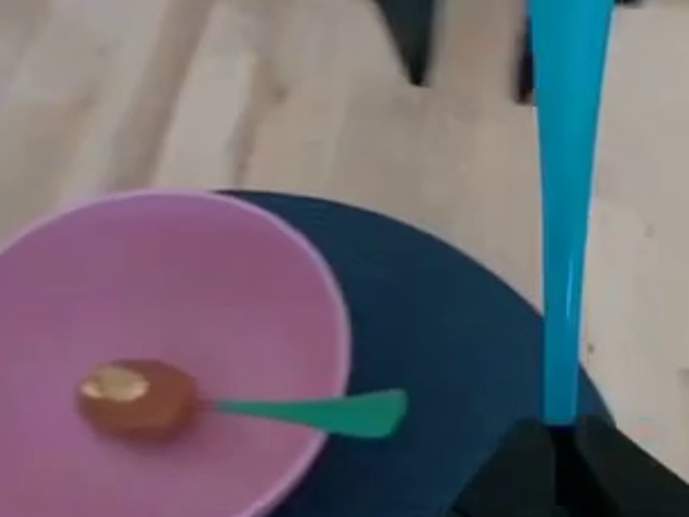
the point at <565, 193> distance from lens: 0.094 meters.
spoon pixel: <241, 407>
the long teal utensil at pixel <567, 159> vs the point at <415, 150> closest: The long teal utensil at pixel <567, 159>.
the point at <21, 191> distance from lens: 0.422 meters.
